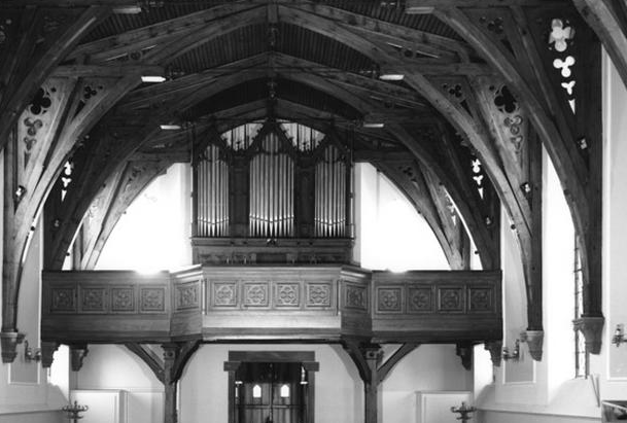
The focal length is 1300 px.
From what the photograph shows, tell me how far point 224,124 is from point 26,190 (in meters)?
6.35

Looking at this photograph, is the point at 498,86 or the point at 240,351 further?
the point at 240,351

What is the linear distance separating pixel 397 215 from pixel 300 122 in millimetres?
3391

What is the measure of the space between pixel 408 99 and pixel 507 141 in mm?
3747

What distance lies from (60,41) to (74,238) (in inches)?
331

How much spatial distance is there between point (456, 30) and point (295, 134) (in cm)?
934

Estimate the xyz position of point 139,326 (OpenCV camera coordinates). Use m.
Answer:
(-3.16, 2.10, 23.67)

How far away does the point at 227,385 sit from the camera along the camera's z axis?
28.2 metres

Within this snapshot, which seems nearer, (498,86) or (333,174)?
(498,86)

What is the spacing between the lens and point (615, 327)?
1608 cm

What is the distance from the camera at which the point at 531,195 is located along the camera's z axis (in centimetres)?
2061

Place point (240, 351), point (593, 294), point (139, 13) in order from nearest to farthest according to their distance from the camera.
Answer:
point (593, 294)
point (139, 13)
point (240, 351)

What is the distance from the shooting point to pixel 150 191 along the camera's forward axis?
90.8 ft

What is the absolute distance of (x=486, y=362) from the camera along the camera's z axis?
2675 cm

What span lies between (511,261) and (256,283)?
464cm

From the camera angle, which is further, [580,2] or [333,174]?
[333,174]

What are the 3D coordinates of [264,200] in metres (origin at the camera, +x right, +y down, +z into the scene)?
(-0.97, -0.22, 25.48)

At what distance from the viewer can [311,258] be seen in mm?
25684

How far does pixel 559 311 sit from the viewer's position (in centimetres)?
2055

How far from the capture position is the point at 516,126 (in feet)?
67.2

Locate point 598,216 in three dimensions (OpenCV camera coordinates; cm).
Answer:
(363, 7, 1672)

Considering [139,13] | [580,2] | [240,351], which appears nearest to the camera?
[580,2]

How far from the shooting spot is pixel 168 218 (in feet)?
90.4
